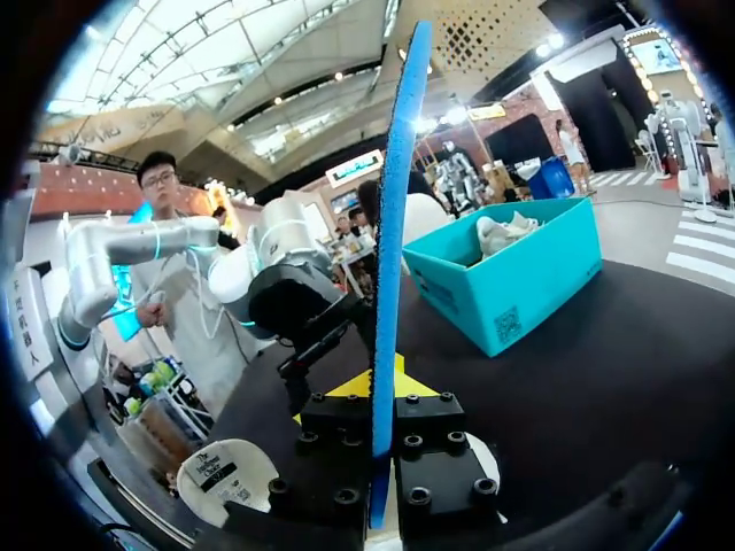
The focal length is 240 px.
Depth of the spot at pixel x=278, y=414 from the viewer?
398mm.

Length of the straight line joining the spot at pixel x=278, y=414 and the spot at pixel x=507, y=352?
429mm.

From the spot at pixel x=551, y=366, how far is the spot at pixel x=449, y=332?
212mm.

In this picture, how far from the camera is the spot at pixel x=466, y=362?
333mm.

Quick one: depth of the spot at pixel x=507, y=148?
5094mm.

